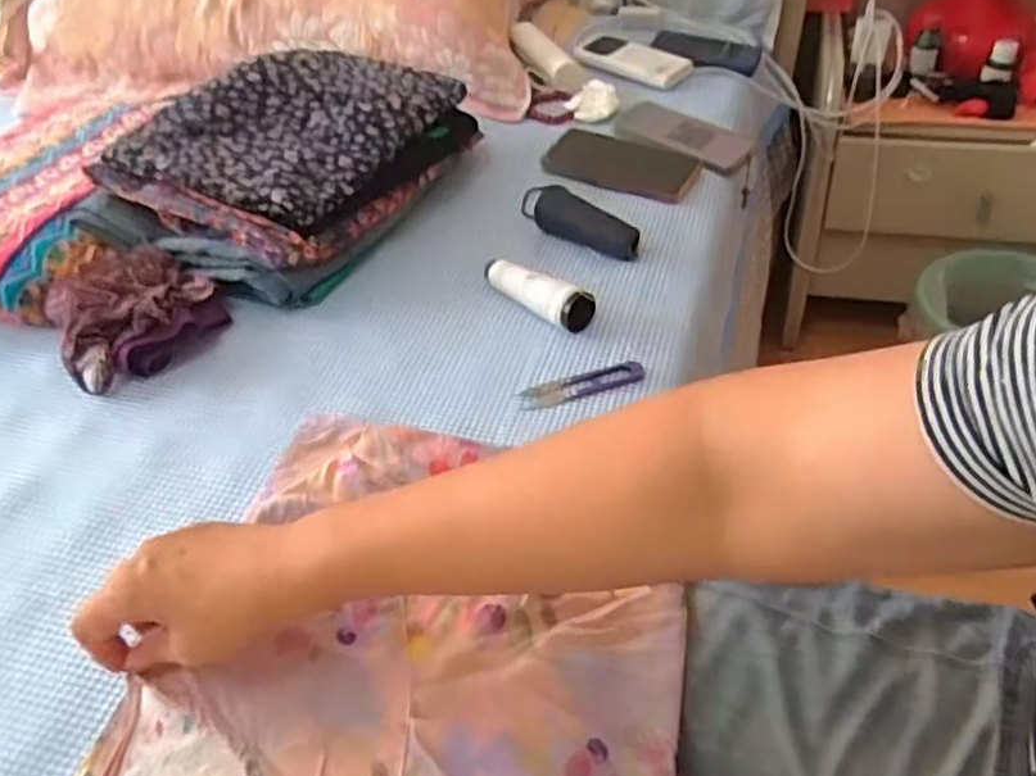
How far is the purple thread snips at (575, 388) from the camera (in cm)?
62.1
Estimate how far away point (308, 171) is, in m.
0.71
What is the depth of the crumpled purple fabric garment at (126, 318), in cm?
66.0
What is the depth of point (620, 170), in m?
0.84
